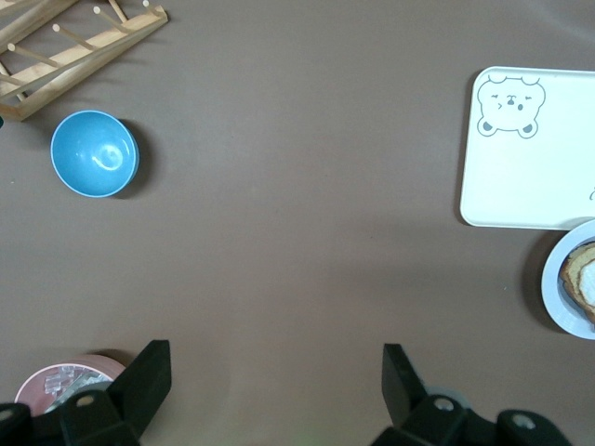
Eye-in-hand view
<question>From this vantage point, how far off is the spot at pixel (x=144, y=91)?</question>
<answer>23.6 in</answer>
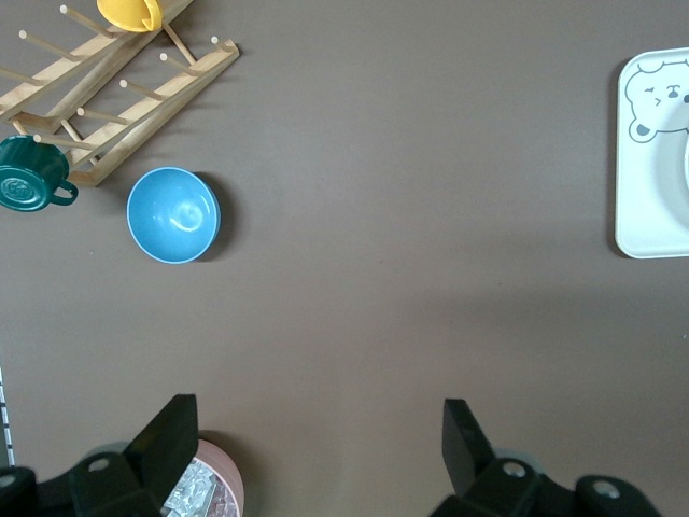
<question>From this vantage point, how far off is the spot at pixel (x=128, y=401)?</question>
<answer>27.2 in</answer>
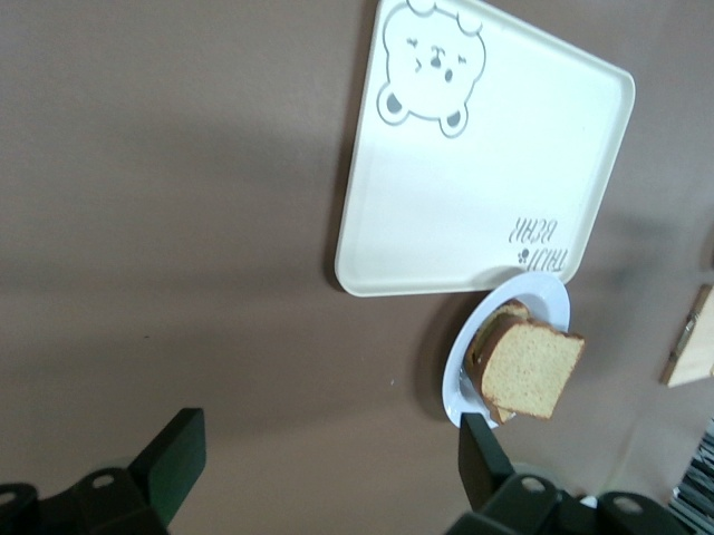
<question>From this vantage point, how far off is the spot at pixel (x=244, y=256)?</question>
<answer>13.6 in</answer>
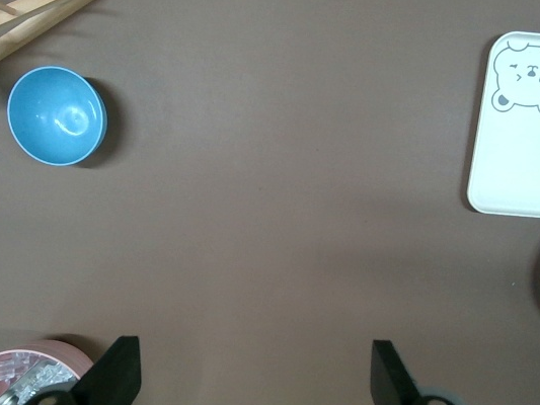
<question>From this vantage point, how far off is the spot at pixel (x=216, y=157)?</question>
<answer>23.9 in</answer>
